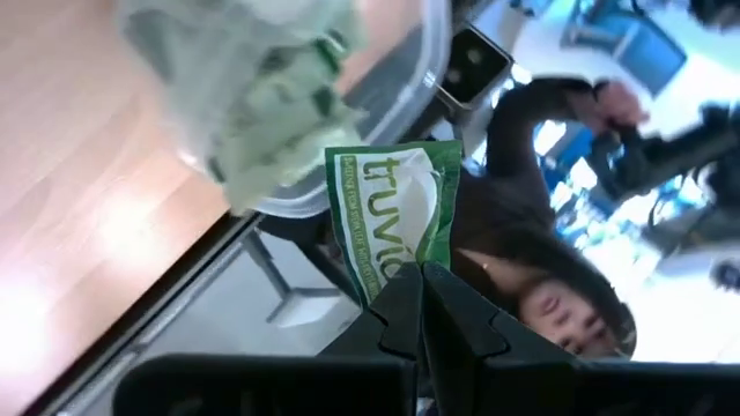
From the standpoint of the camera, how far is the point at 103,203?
0.14 meters

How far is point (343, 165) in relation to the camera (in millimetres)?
104

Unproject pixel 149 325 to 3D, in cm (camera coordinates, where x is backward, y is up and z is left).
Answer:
(-22.2, -6.8, 13.4)

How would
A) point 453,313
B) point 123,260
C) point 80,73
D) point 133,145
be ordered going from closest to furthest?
point 453,313 < point 80,73 < point 133,145 < point 123,260

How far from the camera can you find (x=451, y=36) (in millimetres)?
225

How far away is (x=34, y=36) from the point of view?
9.1cm

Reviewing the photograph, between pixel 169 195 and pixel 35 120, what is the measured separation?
0.209 ft

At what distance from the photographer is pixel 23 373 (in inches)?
6.77

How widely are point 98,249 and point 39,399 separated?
0.364ft

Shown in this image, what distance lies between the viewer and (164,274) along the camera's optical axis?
0.20m

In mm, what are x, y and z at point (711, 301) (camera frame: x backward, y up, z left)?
(-2070, -498, -1892)

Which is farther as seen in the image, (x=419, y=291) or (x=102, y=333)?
(x=102, y=333)

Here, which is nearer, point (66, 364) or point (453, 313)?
point (453, 313)

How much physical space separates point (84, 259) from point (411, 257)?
0.452ft

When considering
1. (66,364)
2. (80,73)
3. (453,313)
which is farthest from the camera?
(66,364)

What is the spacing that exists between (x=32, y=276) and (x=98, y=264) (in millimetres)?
23

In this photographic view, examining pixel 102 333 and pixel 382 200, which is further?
pixel 102 333

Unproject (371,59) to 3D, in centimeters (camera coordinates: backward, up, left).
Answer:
(-21.1, 8.7, 0.1)

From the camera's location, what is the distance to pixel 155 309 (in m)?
0.22

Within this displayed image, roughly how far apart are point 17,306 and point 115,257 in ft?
0.12

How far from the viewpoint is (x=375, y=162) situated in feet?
0.34

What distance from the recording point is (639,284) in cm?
214.9
